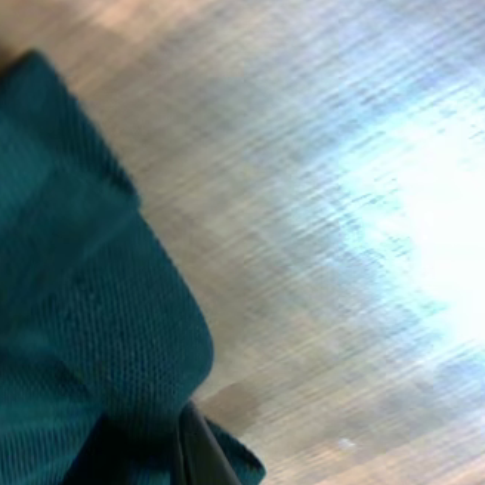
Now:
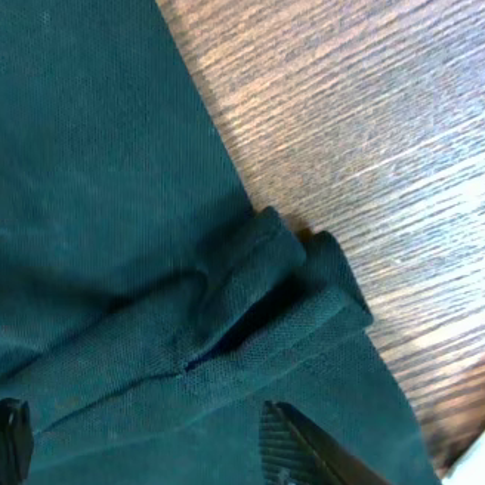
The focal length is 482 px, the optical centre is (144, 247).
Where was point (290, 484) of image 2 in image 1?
on the gripper
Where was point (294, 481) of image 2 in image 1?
on the gripper
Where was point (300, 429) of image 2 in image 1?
on the gripper
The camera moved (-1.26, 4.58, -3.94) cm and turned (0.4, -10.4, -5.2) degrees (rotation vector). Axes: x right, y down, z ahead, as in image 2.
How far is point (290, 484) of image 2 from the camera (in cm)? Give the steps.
Same point in image 1: it moves with the camera, so can't triangulate
Depth by eye ≈ 8.1 cm
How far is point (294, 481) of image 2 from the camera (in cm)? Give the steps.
Same point in image 1: it moves with the camera, so can't triangulate
Depth by eye ≈ 7.9 cm
